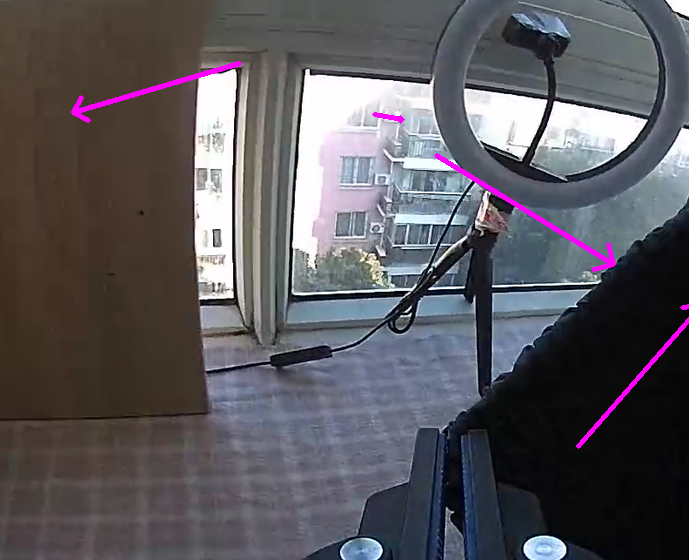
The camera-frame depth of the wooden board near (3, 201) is 16.4 in.
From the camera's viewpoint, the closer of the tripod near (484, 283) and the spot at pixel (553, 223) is the tripod near (484, 283).
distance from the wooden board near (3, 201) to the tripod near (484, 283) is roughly 19.7 in
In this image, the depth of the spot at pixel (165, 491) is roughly 17.2 in.
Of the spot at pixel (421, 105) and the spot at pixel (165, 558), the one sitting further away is the spot at pixel (421, 105).
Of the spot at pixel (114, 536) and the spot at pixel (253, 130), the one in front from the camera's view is the spot at pixel (114, 536).
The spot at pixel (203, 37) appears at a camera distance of 16.6 in.
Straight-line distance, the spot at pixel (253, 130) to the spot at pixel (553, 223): 17.4 in.
